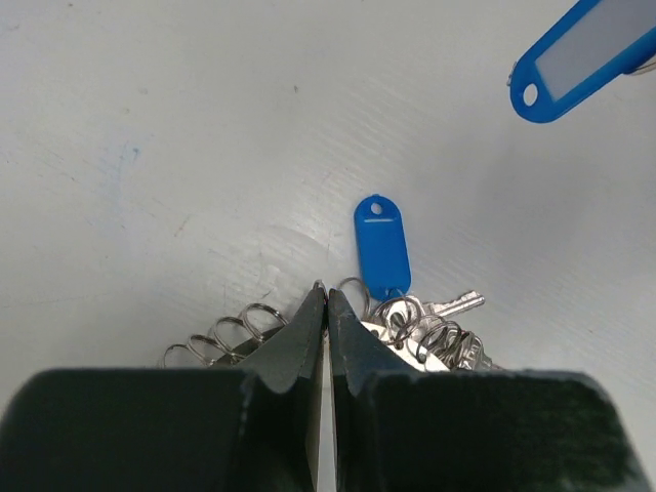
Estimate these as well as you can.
Looking at this photo, is point column 461, row 317 or point column 281, row 465 farther from where the picture was taken? Answer: point column 461, row 317
If I'm looking through this camera, how far away is point column 278, row 176? (Unit: cm) Answer: 17.7cm
how far is it point column 461, row 317 to point column 139, row 120
(Unit: cm) Answer: 16.4cm
